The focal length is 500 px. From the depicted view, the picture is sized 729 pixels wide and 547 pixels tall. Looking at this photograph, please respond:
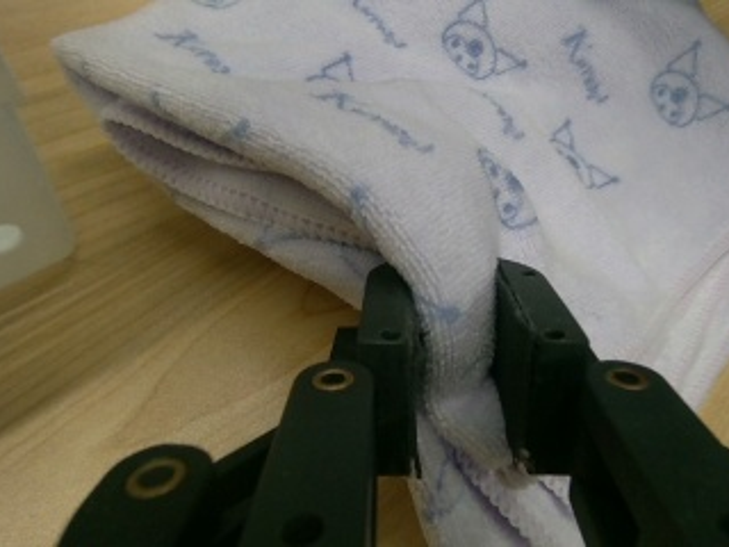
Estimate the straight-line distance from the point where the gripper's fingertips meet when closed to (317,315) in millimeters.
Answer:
45

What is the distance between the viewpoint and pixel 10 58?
6.63 inches

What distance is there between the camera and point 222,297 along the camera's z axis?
143 millimetres

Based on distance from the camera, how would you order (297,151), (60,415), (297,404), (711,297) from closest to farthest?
(297,404) → (297,151) → (60,415) → (711,297)

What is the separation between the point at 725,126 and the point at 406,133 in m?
0.17

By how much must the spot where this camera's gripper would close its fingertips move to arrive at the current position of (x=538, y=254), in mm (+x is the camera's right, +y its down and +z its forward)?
(25, -12, 8)

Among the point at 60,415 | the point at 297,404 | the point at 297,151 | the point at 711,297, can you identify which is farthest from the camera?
the point at 711,297

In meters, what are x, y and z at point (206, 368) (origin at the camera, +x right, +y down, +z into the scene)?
(-0.041, 0.025, 0.133)

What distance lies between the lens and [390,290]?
0.295ft

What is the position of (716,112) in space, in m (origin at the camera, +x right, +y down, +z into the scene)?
(0.140, -0.064, 0.186)

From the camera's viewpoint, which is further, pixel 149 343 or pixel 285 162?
pixel 149 343

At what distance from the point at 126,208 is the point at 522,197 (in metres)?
0.11

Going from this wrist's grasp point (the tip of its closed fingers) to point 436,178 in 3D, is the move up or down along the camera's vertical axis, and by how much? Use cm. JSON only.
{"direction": "up", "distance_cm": 2.6}

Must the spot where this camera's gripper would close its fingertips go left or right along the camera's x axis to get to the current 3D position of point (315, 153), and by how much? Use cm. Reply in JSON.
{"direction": "left", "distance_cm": 2.7}

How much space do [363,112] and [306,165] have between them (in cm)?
2.0

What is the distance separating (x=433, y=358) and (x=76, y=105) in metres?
0.15

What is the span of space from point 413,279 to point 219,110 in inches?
1.83

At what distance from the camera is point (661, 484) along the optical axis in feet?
0.16

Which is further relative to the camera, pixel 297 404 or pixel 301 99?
pixel 301 99

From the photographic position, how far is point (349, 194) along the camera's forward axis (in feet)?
0.29

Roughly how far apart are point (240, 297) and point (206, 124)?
0.06m

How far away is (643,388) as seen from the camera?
0.213ft

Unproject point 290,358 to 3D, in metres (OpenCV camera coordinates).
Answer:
(-0.020, 0.023, 0.138)

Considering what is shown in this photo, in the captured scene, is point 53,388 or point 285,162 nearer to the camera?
point 285,162

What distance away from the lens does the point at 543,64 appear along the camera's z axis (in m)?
0.17

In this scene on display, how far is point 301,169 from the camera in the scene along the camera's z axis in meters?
0.09

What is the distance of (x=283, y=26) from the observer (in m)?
0.14
